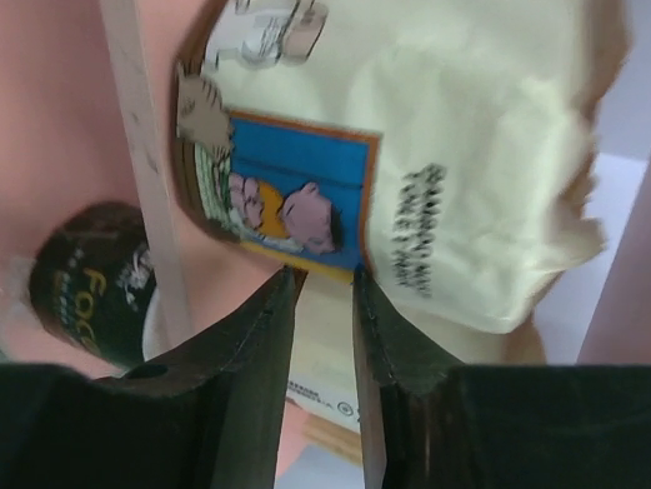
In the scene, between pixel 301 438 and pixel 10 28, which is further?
pixel 301 438

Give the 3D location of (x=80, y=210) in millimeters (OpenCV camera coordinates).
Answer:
(-161, -22, 326)

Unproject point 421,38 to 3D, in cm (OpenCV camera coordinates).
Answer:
(2.3, -5.0, 11.6)

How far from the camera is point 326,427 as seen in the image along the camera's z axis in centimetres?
33.6

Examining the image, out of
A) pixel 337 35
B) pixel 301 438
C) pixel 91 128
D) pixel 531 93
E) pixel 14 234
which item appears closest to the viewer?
pixel 531 93

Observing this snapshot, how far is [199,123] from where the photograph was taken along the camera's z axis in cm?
14.6

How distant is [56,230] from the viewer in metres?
0.313

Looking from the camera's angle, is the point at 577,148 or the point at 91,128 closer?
the point at 577,148

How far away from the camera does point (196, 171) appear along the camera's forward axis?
0.155m

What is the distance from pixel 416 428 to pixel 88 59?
32.3 centimetres

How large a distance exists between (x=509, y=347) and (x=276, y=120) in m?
0.133

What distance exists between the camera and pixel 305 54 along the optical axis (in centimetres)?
12.8

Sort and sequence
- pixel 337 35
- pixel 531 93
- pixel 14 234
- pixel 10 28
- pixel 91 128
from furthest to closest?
pixel 91 128
pixel 14 234
pixel 10 28
pixel 337 35
pixel 531 93

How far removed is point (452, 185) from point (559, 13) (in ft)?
0.153

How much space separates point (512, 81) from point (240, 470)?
0.095 meters

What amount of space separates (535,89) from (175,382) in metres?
0.092

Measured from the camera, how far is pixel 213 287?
0.202 metres

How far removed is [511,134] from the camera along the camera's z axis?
10.8 cm

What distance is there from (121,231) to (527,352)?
0.235m

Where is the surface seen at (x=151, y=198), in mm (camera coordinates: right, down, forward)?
(-60, -16, 170)

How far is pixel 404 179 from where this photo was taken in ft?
0.400

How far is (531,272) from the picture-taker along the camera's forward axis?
0.118 metres
